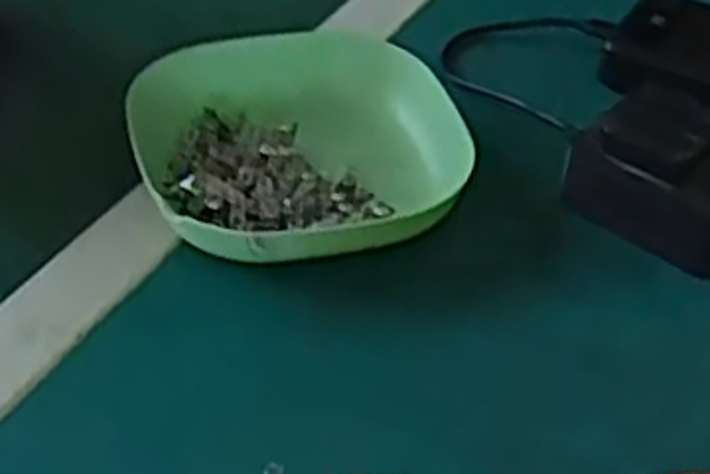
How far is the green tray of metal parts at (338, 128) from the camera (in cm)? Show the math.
Edge pixels: (132, 146), (476, 146)
Physical size: about 15.2 cm
Size in the image = 476 - 132 = 344 px
Focal length: about 1160 px
Depth = focal length * physical size / size in the image = 1160 * 15.2 / 344 = 51.3 cm
